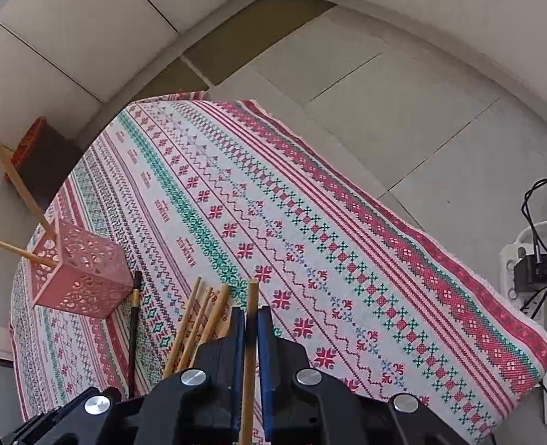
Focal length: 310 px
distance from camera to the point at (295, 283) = 237 millimetres.
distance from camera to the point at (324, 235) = 241 millimetres.
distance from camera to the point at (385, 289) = 203 millimetres.
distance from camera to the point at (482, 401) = 142 millimetres.
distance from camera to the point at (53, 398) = 309 millimetres.
